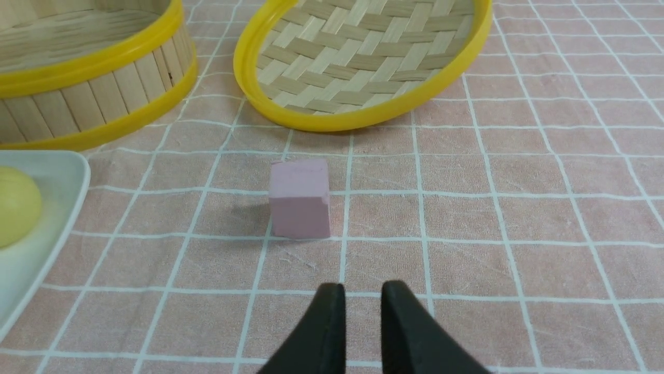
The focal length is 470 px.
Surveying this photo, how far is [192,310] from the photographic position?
25.8 cm

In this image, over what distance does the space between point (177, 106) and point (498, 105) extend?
0.898 ft

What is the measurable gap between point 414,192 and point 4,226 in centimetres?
24.8

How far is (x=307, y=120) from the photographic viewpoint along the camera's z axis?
363 millimetres

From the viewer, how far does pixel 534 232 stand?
11.32 inches

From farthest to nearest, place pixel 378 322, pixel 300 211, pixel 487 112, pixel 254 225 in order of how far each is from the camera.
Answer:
pixel 487 112
pixel 254 225
pixel 300 211
pixel 378 322

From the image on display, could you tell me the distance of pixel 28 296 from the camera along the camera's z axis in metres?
0.244

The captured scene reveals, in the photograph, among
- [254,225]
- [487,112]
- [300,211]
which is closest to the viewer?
[300,211]

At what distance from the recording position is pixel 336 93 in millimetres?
398

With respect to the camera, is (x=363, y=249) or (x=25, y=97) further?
(x=25, y=97)

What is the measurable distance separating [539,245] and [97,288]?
0.258m

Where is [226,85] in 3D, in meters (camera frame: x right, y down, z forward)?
(-0.107, -0.101, 0.434)

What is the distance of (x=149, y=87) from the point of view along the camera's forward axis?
0.382 metres

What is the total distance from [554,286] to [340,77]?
24.6 cm

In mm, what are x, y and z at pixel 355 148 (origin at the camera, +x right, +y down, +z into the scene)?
(10, -36, 357)

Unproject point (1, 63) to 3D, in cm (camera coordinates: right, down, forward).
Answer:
(-30.6, -11.9, 42.2)

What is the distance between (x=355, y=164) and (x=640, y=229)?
185mm

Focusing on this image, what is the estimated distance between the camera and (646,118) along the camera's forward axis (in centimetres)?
37.2

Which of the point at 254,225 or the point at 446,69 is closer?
the point at 254,225

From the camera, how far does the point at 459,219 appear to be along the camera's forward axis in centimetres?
29.9

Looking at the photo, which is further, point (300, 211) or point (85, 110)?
point (85, 110)

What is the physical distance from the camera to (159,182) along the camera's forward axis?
1.106ft

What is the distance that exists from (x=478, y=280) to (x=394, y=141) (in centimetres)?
13.8
